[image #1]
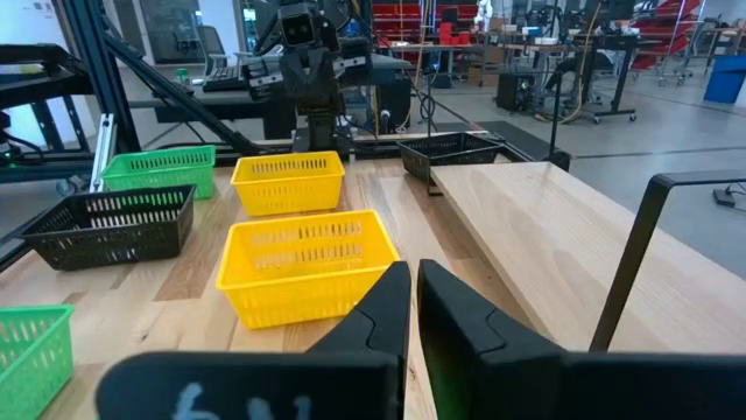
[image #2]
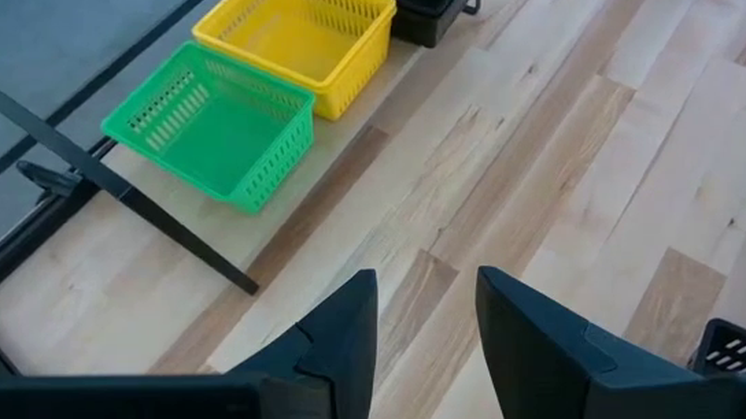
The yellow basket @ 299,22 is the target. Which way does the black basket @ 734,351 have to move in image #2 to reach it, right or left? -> left
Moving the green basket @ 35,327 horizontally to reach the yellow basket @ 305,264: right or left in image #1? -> right
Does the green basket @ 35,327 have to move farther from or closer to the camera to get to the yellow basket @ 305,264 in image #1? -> farther
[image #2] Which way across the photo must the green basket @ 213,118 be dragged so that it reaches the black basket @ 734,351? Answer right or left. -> right
